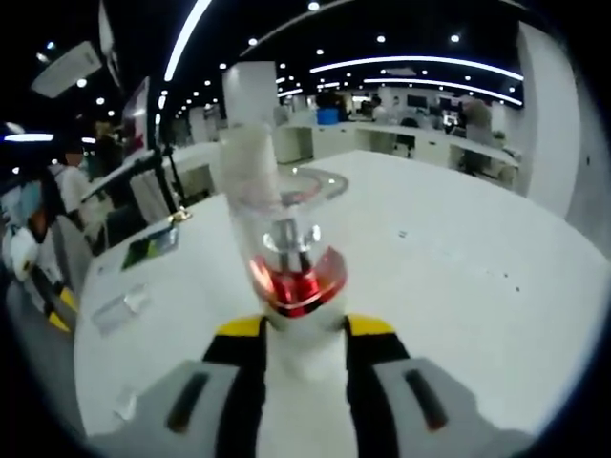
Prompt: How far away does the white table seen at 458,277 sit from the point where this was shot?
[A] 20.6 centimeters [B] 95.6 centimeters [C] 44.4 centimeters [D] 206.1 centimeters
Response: A

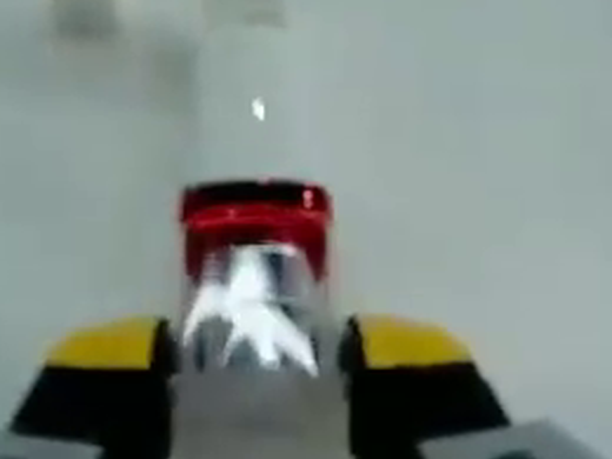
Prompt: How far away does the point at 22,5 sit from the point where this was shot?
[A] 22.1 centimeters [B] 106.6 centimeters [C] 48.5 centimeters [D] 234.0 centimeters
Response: A

